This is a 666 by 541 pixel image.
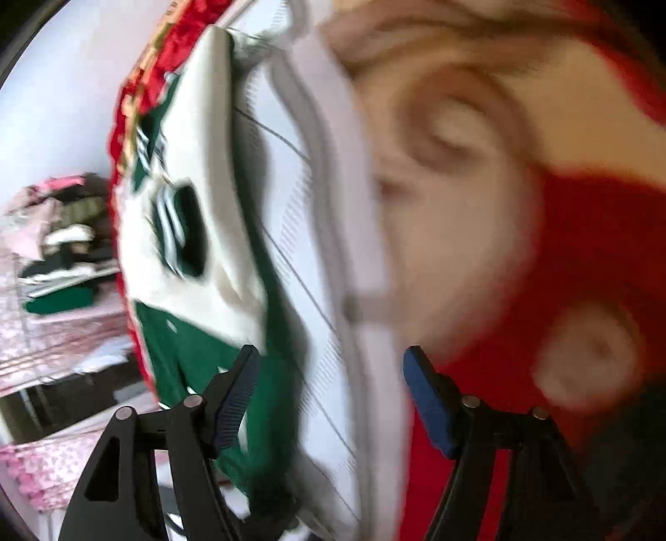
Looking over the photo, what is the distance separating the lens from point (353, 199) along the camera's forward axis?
0.124 m

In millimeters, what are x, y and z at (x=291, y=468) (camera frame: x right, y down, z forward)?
(-48, 226, 238)

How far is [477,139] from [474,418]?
117mm

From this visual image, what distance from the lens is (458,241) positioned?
0.111m

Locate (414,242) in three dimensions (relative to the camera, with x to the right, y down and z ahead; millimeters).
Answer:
(42, -18, 122)

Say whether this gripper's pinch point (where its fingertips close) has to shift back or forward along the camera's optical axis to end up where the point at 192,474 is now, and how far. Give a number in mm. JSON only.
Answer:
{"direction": "back", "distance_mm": 90}

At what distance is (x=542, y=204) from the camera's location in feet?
0.279

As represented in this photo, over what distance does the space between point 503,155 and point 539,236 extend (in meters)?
0.042

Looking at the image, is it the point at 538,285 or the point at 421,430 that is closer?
the point at 538,285

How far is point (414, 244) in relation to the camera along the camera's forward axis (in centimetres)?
12.2

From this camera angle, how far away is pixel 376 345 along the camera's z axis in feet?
0.456

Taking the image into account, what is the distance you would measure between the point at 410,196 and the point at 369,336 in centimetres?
7.9

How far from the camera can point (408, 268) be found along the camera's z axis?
12.7cm

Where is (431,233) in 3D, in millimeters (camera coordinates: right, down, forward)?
(49, -22, 117)

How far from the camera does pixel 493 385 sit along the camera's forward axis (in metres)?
0.114

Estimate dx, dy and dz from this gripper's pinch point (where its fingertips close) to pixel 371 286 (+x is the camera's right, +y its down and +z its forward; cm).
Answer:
(2.0, -3.3, 0.3)

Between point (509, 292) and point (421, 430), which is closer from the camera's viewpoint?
point (509, 292)

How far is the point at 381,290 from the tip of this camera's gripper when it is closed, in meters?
0.040

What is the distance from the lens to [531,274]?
0.315 ft

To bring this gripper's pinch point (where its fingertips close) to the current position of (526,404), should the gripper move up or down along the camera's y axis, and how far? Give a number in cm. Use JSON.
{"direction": "down", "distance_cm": 3.6}

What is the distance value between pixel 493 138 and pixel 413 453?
20.3 centimetres

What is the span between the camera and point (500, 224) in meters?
0.098

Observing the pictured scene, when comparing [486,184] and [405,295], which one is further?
[405,295]

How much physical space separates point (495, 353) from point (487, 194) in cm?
8.2

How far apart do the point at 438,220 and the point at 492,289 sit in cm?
4.4
